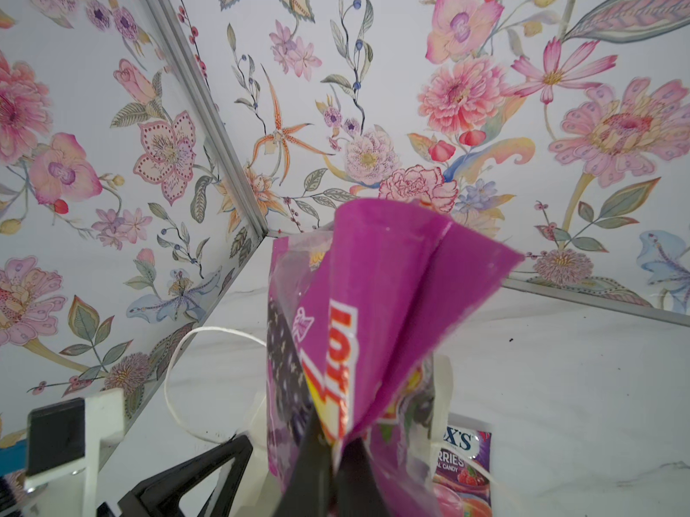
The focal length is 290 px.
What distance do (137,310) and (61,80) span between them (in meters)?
0.390

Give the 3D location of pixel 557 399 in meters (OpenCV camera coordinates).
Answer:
(0.330, 0.205, 0.482)

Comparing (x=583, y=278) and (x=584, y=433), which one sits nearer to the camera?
(x=584, y=433)

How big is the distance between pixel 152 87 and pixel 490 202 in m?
0.665

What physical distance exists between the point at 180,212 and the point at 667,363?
91.3 cm

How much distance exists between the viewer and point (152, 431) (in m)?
0.529

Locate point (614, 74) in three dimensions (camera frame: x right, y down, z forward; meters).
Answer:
(0.335, -0.215, 0.370)

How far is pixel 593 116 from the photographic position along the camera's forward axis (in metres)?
0.409

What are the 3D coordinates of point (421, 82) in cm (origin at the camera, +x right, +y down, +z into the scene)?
(11.8, -25.9, 44.8)

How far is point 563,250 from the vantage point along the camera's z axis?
0.572 m

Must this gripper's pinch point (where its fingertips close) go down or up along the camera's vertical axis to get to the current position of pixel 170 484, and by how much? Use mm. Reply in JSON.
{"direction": "down", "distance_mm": 100}

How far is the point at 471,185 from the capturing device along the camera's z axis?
54.6cm

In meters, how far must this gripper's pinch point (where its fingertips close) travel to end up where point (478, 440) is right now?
0.442

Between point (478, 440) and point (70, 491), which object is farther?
point (478, 440)

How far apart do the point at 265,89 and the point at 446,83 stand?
0.331 meters

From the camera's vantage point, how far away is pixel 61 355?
46.5 cm

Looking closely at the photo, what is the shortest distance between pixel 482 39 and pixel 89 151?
24.16 inches

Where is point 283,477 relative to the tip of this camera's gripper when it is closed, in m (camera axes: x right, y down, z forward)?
(-0.015, 0.025, 0.007)

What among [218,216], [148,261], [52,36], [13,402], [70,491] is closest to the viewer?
[70,491]

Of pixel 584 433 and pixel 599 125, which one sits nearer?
pixel 599 125

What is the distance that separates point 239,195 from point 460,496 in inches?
28.27

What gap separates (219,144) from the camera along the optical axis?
655 mm

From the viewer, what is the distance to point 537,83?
0.403 m

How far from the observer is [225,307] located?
68.3cm

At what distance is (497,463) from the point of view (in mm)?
443

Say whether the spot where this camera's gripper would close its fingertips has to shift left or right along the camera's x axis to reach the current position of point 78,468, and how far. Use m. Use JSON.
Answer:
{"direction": "left", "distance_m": 0.149}

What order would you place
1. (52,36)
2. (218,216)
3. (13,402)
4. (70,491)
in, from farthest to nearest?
(218,216), (13,402), (52,36), (70,491)
